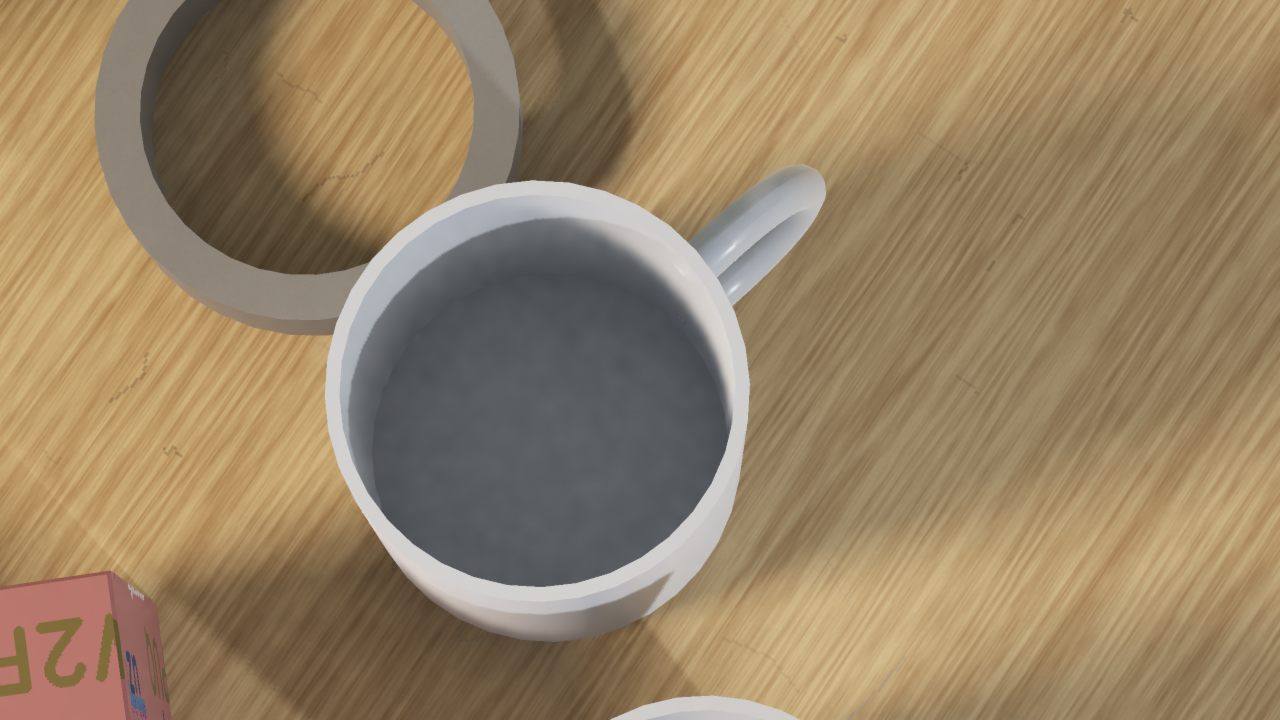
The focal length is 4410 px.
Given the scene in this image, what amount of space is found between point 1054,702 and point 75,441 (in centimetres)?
23.2

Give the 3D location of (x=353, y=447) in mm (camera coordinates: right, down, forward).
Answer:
(-61, 19, 938)

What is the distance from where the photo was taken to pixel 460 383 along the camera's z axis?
3.319ft

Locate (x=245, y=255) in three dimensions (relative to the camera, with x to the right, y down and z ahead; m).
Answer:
(-0.091, -0.024, 1.020)

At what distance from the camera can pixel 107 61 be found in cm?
100.2

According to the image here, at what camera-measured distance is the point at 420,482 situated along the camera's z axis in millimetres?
1009

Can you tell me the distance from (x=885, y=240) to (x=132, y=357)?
0.578ft

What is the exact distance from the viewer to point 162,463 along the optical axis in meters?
1.014

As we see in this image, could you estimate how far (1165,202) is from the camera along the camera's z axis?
3.349 ft

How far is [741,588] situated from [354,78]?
0.489 feet

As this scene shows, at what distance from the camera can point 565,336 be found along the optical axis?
1013mm

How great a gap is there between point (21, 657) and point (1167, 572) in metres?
0.265

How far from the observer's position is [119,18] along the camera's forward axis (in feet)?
3.293

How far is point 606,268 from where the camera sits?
994 millimetres
